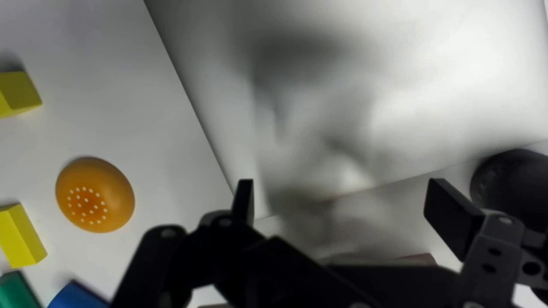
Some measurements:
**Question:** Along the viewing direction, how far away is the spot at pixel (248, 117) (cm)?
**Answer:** 22.6 cm

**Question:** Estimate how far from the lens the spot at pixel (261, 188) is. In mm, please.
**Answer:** 240 mm

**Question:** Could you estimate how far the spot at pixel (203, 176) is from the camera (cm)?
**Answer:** 25.9 cm

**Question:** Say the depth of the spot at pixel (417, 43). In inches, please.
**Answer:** 7.5 in

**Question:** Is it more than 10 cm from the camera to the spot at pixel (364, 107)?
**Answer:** Yes

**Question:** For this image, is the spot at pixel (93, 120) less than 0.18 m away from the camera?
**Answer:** No

